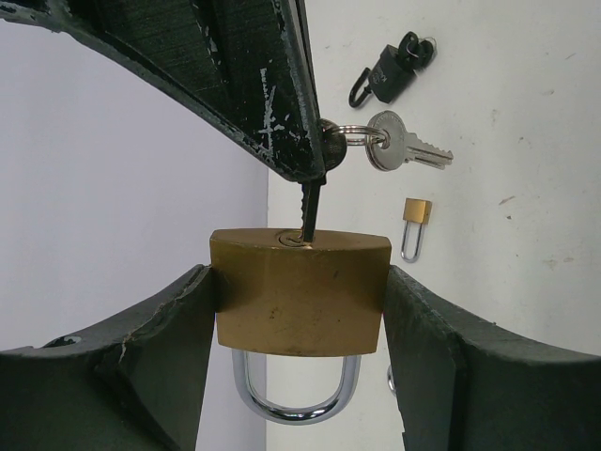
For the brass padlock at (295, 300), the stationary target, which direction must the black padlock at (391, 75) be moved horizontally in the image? Left
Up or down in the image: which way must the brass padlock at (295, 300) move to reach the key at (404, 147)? Up
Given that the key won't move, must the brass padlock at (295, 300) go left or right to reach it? Right
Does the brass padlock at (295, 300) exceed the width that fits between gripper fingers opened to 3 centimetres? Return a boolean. True
